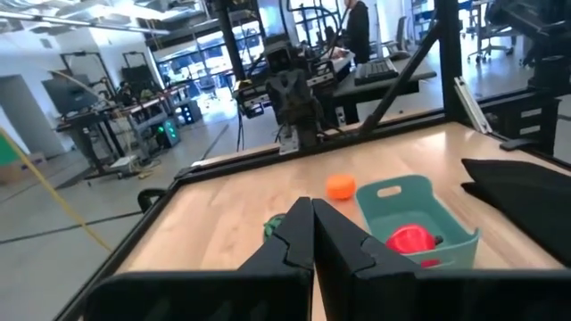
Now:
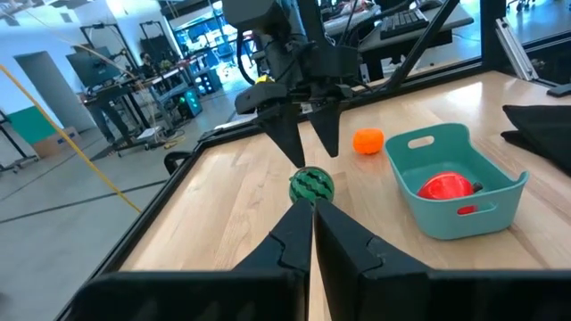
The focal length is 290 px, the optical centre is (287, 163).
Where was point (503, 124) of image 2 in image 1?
[463, 175]
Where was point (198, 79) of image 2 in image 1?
[178, 110]
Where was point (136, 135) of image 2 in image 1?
[110, 163]
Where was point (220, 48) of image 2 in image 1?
[202, 80]
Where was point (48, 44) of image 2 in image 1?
[24, 68]
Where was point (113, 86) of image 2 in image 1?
[89, 114]
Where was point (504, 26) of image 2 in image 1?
[461, 84]
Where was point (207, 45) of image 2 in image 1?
[189, 76]
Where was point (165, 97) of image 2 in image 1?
[143, 126]
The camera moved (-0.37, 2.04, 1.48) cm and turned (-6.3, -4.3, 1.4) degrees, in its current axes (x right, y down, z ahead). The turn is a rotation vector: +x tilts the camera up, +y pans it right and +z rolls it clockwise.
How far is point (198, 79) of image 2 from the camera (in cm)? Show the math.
Same point in image 1: (178, 110)
Lens distortion: small
Corrected for the turn = (178, 110) rotated by (6.3, 4.3, -1.4) degrees = (198, 80)
Shift in y = 80 - 79 = 1 px, too small to triangulate
Depth by eye ≈ 486.2 cm
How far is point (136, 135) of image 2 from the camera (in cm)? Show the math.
Same point in image 1: (110, 163)
Lens distortion: small
Corrected for the turn = (110, 163) rotated by (6.3, 4.3, -1.4) degrees = (137, 136)
Shift in x = 137 - 136 = 1 px, too small to triangulate
Depth by eye ≈ 407.1 cm
